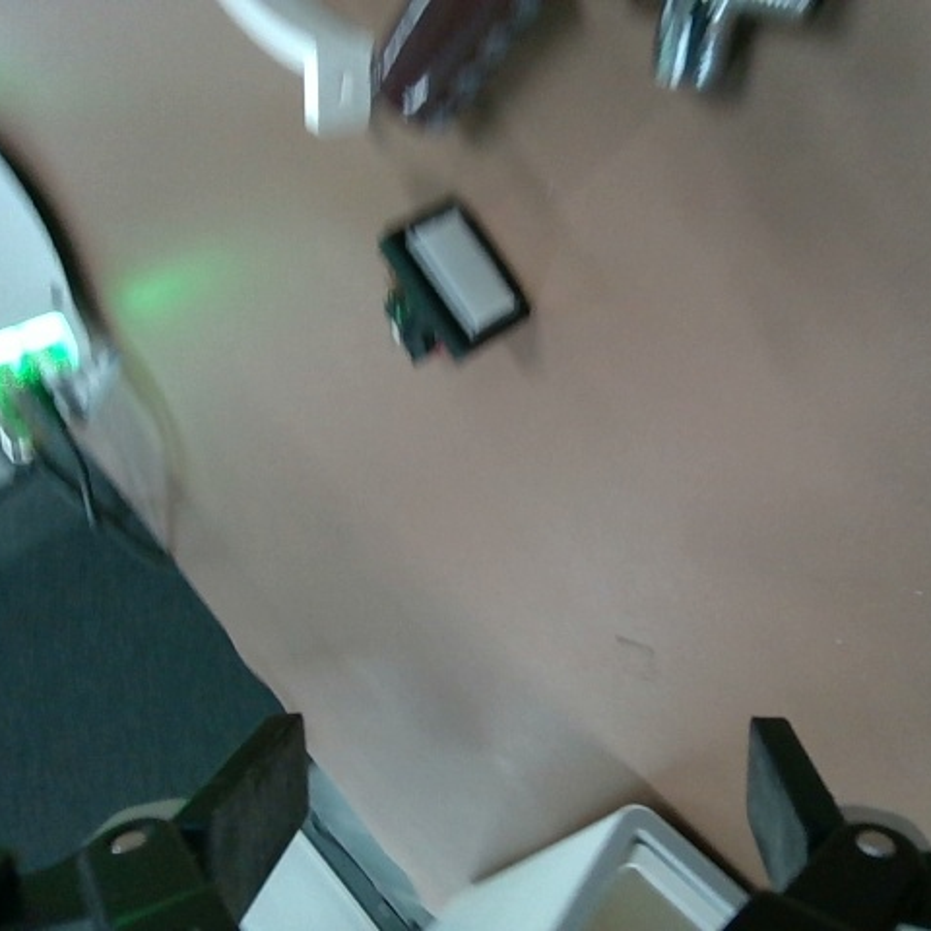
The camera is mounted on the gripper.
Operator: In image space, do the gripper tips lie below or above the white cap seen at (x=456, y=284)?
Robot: below
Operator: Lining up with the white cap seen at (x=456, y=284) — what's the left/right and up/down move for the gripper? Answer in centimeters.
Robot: left: 3.0, then up: 11.9
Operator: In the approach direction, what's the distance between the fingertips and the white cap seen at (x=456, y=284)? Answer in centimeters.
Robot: 10.4
